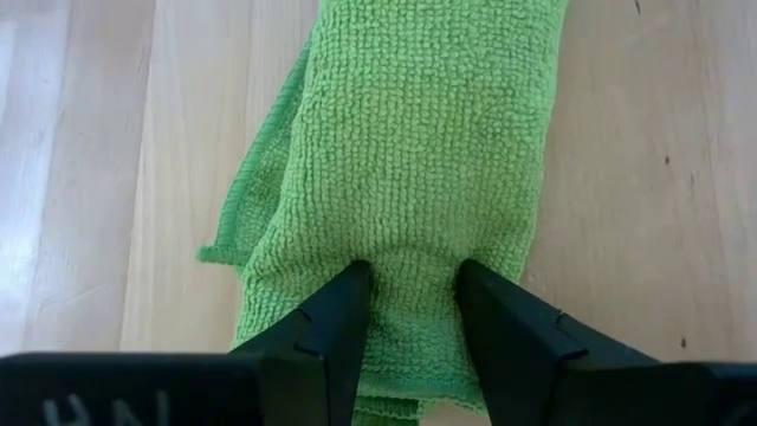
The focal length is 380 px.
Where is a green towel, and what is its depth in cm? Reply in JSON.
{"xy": [390, 176], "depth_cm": 9.4}
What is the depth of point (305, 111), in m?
0.095
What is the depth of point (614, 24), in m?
0.109
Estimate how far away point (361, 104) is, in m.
0.093
